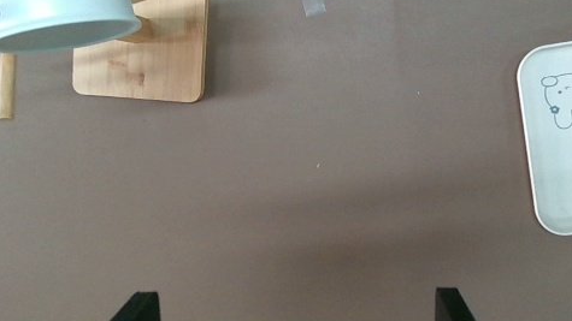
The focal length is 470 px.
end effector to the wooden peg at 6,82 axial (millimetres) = 169
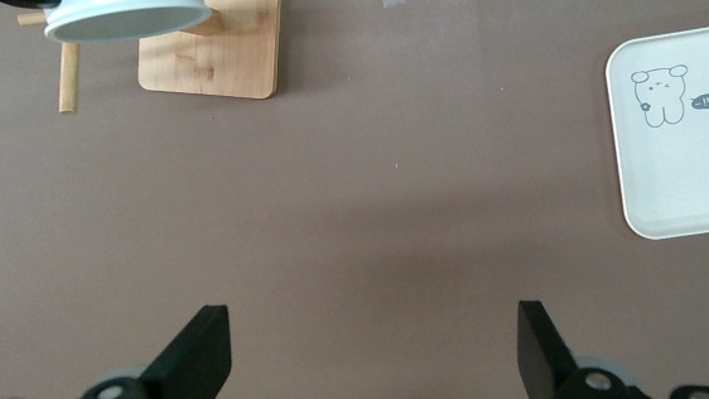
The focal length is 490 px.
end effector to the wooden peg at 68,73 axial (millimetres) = 168
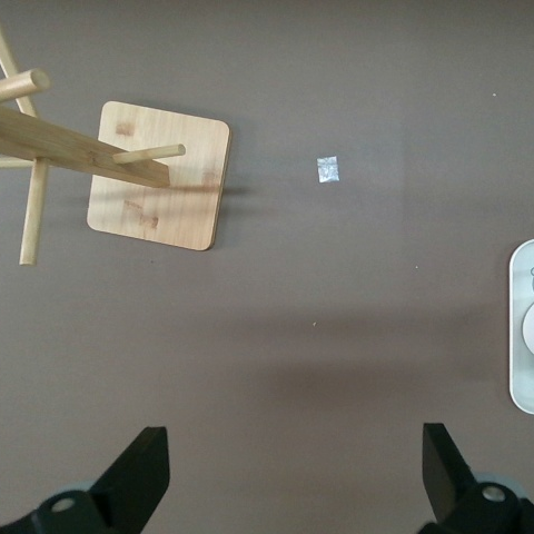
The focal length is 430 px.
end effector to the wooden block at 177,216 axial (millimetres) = 381
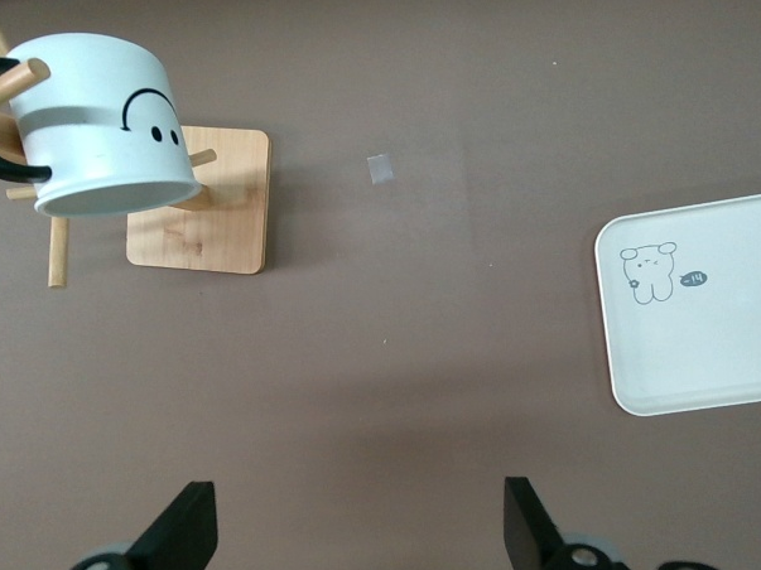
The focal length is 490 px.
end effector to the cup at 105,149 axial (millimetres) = 118
